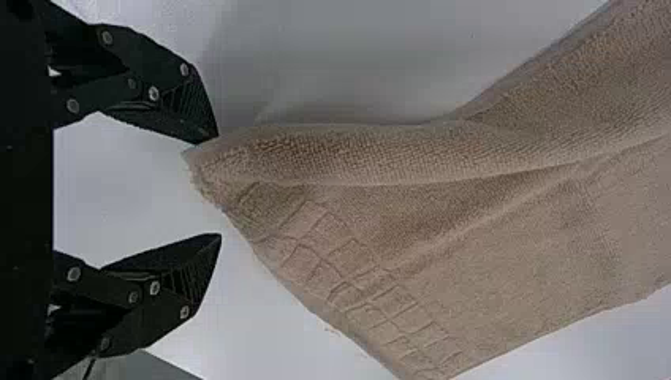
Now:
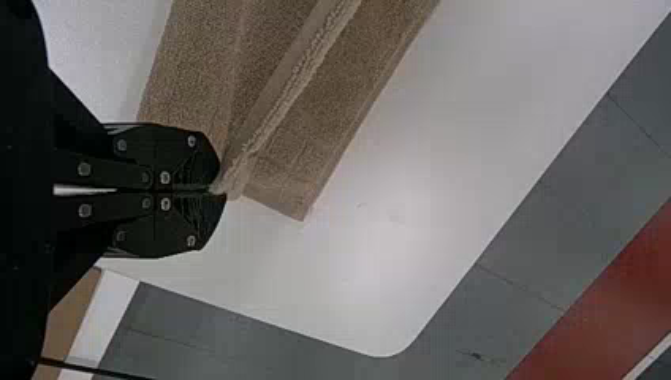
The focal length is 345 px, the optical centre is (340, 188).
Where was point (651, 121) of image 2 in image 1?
out of view
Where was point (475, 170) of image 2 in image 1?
out of view
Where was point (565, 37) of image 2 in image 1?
out of view
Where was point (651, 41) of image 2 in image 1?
out of view
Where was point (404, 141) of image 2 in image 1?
[508, 362]
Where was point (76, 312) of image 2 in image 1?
hidden
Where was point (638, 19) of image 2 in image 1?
out of view
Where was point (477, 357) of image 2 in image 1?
out of view
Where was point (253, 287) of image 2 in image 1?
out of view
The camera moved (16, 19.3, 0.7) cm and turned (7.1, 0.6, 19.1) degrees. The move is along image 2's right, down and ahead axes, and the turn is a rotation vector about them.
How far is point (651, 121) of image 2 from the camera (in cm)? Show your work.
Match in image 1: out of view, so can't triangulate
Estimated depth ≈ 139.1 cm
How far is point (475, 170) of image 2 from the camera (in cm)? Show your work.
Match in image 1: out of view, so can't triangulate
Estimated depth ≈ 34.1 cm
